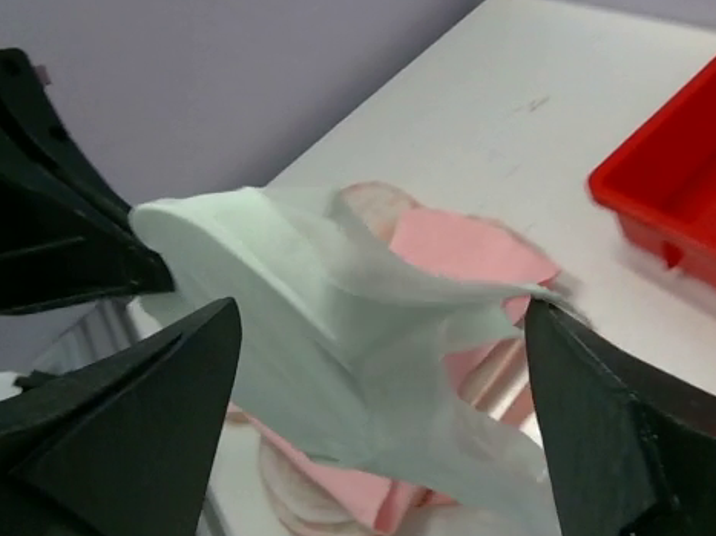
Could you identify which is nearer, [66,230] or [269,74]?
[66,230]

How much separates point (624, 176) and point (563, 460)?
424 mm

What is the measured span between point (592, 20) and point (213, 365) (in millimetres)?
754

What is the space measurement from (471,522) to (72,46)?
63.6cm

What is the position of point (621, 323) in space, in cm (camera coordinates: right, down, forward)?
(21.2, 4.5, 47.3)

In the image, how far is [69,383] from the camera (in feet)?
0.315

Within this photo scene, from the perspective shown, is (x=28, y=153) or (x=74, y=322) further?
(x=74, y=322)

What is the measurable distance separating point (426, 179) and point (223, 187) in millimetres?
314

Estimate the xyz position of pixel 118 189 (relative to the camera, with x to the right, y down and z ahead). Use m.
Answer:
(-0.301, -0.101, 0.779)

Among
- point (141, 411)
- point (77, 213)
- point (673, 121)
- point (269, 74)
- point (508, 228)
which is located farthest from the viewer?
point (269, 74)

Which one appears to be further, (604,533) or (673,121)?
(673,121)

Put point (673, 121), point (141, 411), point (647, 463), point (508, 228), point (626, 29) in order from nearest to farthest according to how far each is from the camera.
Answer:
point (647, 463) → point (141, 411) → point (673, 121) → point (508, 228) → point (626, 29)

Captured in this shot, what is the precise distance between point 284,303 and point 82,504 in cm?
10.3

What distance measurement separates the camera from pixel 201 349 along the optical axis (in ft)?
0.408

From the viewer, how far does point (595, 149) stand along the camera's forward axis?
0.595 meters

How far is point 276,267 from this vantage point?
7.14 inches

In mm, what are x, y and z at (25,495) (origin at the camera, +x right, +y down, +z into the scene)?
(-37, 25, 70)

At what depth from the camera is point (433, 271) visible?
1.771ft

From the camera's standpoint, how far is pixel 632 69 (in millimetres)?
640

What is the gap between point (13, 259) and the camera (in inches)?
9.60

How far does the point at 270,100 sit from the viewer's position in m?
0.826

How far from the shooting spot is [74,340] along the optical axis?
0.813m
